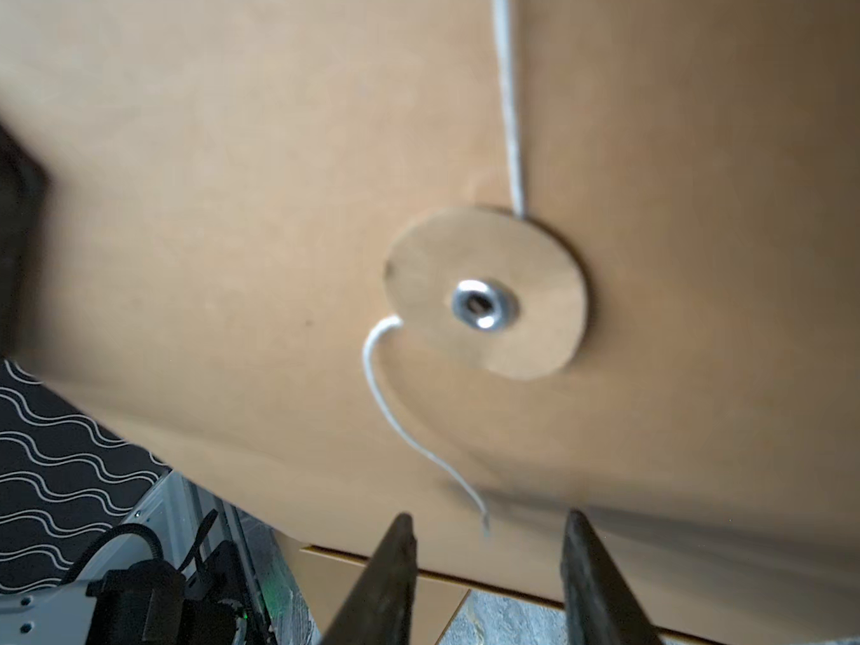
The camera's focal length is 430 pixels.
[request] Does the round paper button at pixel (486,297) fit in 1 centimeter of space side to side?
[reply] No.
